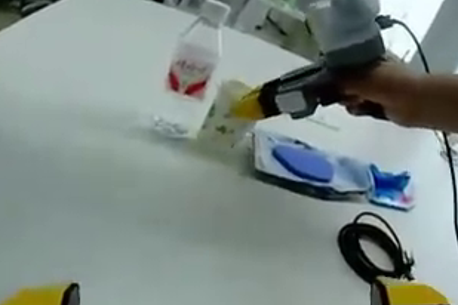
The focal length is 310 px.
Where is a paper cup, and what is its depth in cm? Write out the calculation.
Location: (223, 129)
Endpoints: (211, 107), (251, 127)
Apparent span = sqrt((251 - 211)^2 + (127 - 107)^2) = 45 px
True span ≈ 5.4 cm
Depth = focal length * true span / apparent span = 310 * 5.4 / 45 = 37.2 cm
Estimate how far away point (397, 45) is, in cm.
313.3
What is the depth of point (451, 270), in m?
0.40
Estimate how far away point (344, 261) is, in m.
0.34
